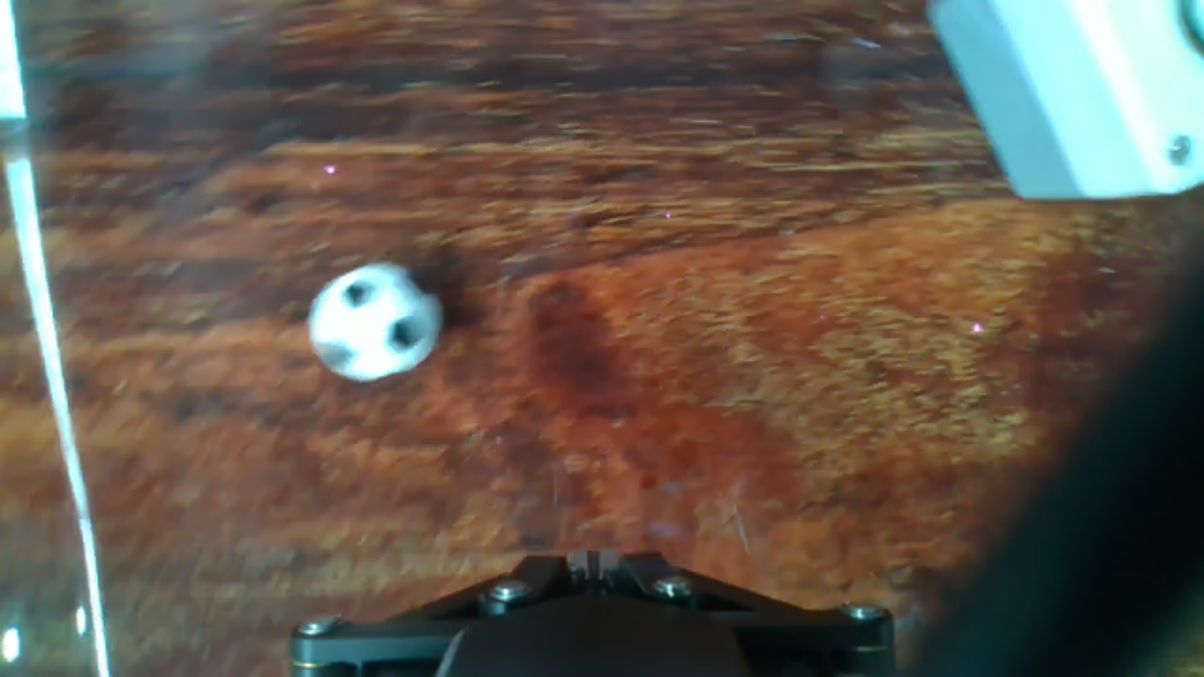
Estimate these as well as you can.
What's the camera's distance to the soccer ball at (373, 316)? Answer: 0.251 metres
Width across the soccer ball at (373, 316), please. Answer: 0.039 metres
